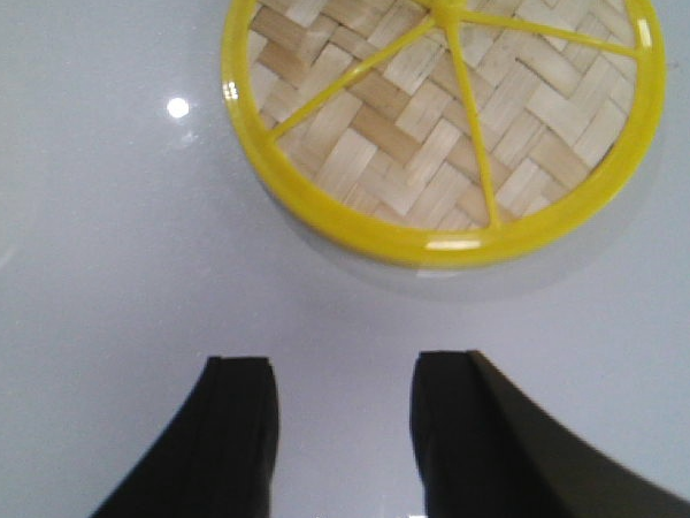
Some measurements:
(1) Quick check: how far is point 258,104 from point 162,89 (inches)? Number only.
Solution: 2.4
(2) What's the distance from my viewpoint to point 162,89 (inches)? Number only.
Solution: 11.7
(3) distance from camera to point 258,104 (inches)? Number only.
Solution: 10.7
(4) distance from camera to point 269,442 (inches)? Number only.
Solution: 3.9
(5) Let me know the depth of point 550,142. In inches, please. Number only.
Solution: 10.3
